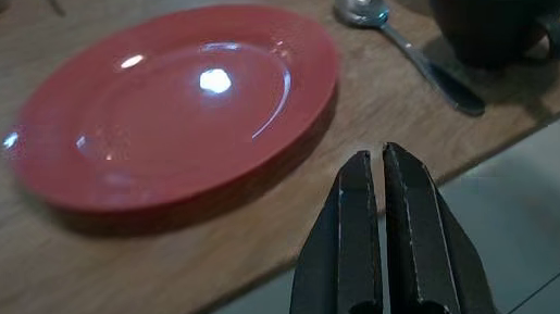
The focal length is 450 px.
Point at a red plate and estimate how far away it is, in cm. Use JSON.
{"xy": [171, 100], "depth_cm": 30.3}
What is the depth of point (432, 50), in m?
0.324
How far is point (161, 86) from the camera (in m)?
0.315
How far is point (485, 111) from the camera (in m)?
0.270
